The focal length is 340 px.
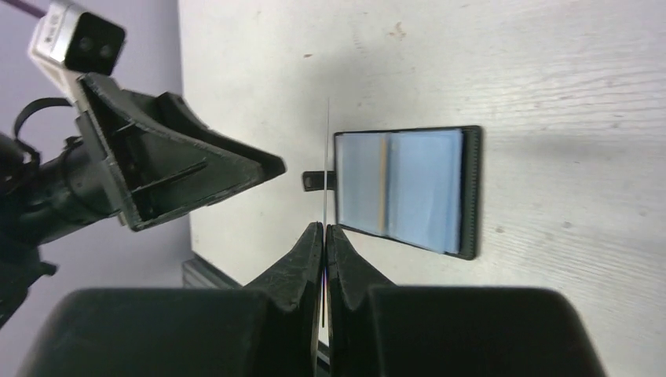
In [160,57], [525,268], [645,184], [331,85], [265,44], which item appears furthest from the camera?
[160,57]

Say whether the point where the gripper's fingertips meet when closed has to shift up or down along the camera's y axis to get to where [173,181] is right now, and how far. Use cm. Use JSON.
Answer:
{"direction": "up", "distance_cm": 2.2}

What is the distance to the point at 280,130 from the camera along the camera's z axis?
444 millimetres

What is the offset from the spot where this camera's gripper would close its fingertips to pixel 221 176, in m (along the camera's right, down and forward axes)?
(-0.066, -0.026, 0.067)

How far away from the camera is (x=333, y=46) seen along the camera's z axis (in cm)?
35.9

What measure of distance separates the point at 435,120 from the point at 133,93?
236 millimetres

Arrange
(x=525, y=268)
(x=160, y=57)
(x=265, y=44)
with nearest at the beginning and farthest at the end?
(x=525, y=268) < (x=265, y=44) < (x=160, y=57)

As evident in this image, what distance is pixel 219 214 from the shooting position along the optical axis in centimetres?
61.2

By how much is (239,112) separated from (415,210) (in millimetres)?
340

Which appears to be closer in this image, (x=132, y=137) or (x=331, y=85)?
(x=132, y=137)

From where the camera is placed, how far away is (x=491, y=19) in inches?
9.46

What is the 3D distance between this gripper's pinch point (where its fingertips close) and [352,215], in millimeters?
204

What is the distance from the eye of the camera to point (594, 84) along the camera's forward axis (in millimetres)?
201

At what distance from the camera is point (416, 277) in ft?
1.021

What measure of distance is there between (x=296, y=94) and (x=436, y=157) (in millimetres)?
207

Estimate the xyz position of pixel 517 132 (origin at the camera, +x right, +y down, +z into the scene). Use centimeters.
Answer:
(13.0, -3.9, 23.6)

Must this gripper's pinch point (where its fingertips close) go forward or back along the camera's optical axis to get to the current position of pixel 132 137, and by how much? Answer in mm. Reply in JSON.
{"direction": "forward", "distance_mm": 69}

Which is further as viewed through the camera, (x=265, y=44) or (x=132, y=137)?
(x=265, y=44)

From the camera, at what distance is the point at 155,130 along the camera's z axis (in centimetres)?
21.0

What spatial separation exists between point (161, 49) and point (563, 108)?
2.352 ft

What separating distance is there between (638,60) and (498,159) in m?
0.092

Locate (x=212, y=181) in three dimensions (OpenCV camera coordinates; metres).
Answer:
(-0.075, -0.004, 0.217)

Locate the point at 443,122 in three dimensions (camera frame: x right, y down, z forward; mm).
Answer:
(92, -53, 276)

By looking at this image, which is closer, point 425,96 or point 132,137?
point 132,137

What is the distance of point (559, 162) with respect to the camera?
0.219 metres

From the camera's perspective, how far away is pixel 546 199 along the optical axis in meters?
0.227
